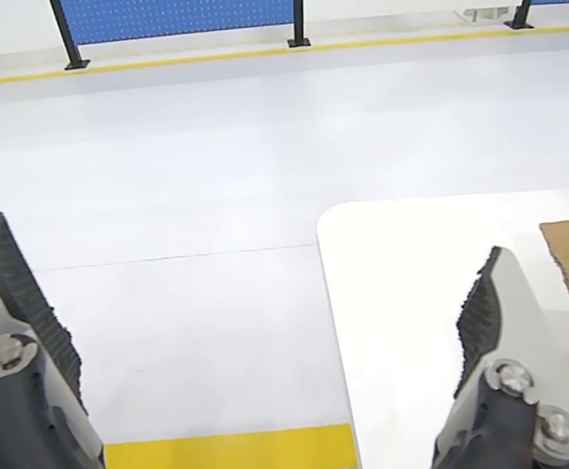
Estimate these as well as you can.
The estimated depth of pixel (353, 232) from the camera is 0.54 metres.
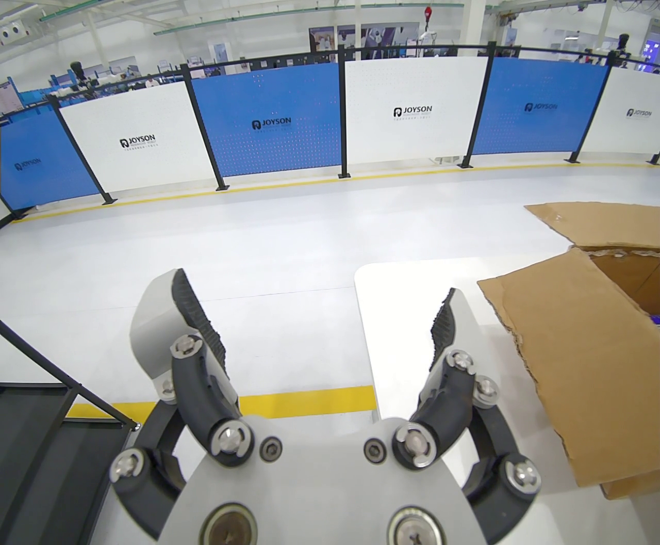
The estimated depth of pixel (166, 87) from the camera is 2.04 metres.
